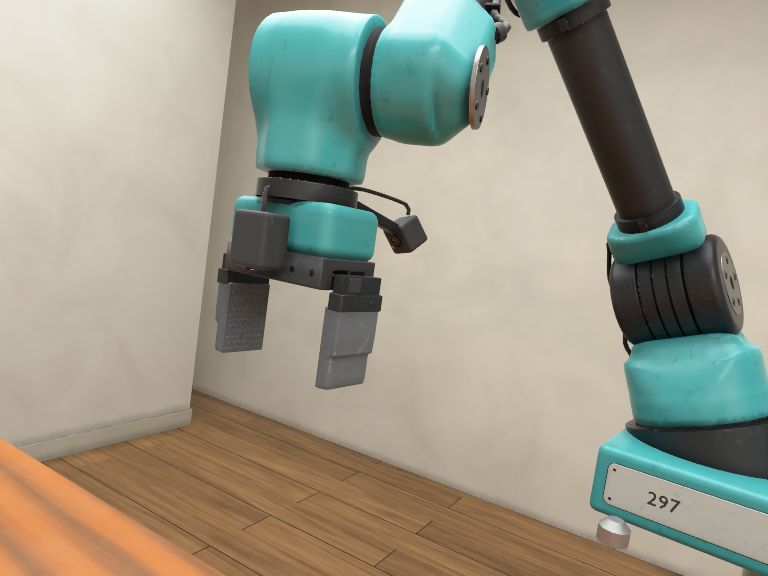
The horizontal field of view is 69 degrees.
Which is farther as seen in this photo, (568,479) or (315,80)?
(568,479)

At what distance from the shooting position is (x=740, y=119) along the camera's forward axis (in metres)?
1.896

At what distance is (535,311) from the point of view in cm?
225.9

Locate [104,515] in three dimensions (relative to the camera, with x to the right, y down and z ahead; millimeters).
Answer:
(-273, 222, 543)

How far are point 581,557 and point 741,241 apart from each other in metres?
1.242

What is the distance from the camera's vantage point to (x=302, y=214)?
350mm

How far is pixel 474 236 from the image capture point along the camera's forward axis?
2.398m

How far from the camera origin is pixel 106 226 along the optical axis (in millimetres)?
2248

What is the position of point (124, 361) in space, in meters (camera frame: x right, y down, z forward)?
(-1.126, 0.319, 2.415)

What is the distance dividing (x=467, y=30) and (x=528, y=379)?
2.074 meters

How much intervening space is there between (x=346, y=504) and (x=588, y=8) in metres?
1.974

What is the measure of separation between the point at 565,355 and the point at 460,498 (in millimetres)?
754

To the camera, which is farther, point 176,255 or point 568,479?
point 176,255

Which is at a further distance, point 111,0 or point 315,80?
point 111,0

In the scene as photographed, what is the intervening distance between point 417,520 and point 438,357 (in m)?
0.693

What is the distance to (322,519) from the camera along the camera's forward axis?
2.020 m

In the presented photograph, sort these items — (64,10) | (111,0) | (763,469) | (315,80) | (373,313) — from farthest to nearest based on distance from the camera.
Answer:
(111,0) > (64,10) > (763,469) > (373,313) > (315,80)

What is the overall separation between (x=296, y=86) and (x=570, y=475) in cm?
217.9

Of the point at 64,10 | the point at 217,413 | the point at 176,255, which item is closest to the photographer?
the point at 64,10

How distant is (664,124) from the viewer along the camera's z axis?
2.017 metres

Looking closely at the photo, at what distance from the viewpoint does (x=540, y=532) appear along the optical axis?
84.73 inches

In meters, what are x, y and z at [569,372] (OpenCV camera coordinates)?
(0.729, 0.332, 2.188)

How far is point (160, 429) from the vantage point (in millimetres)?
2609
